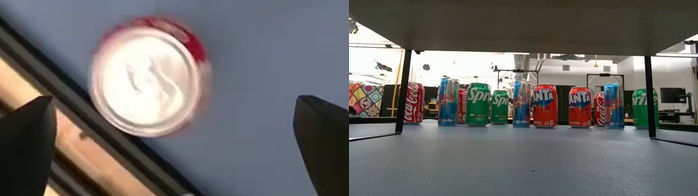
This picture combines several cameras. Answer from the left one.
[INFO] the red Coca-Cola can @ [144, 75] - width: 6.0 centimetres.
[INFO] distance from camera to the red Coca-Cola can @ [144, 75]: 21.4 centimetres.
